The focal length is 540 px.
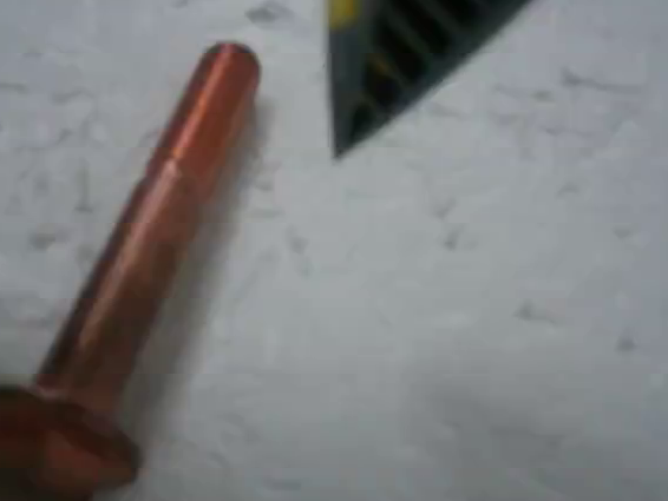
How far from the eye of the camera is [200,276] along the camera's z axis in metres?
0.15

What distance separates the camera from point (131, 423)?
0.13m

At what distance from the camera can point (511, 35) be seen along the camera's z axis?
133 millimetres

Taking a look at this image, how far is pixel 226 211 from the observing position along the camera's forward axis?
0.491 ft

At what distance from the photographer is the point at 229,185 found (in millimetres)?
148

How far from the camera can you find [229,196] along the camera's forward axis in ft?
0.49

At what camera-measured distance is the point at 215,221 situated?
5.89 inches

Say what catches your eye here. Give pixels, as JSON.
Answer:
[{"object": "copper bolt", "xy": [120, 308]}]
